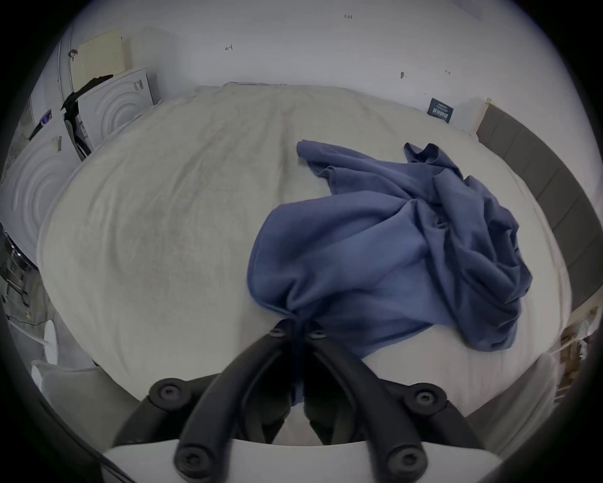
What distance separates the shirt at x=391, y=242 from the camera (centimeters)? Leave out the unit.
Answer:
13.8
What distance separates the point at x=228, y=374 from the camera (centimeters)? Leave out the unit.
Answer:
5.2
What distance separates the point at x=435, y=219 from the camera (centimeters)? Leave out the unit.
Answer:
16.3
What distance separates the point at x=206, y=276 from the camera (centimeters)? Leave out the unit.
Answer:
13.1
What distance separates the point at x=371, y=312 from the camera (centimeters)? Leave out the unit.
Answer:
12.2
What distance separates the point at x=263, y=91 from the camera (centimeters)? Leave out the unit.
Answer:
50.9
